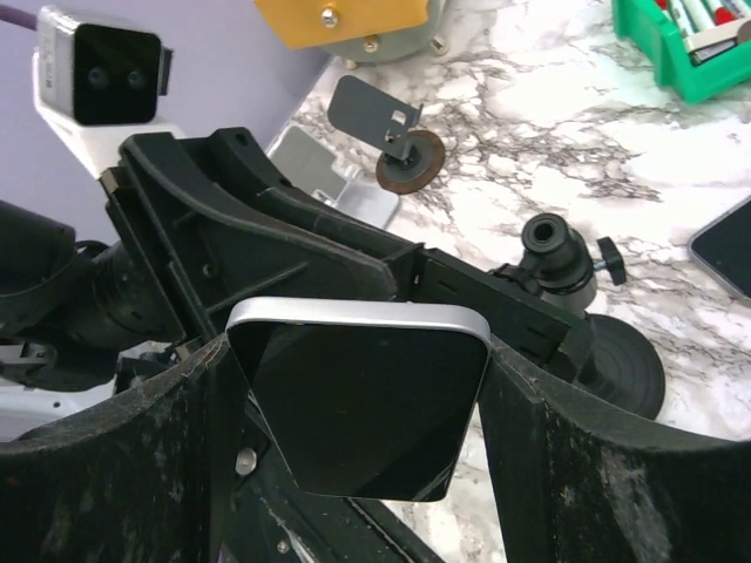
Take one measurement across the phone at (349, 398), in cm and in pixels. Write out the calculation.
Actual span ~ 6.7 cm
Edge pixels: (251, 393), (473, 405)
Span in pixels = sqrt((473 - 251)**2 + (405 - 393)**2) = 222 px
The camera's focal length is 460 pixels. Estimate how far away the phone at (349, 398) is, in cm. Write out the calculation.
Distance = focal length * actual span / span in pixels = 460 * 6.7 / 222 = 13.9 cm
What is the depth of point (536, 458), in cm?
8.8
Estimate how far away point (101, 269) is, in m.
0.232
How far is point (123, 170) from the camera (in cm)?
19.0
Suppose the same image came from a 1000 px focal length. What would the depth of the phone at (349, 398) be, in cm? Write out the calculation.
Distance = focal length * actual span / span in pixels = 1000 * 6.7 / 222 = 30.2 cm
